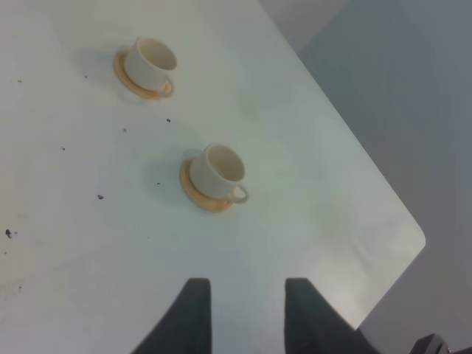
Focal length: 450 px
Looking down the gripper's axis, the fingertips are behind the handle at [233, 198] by 35.6 cm.
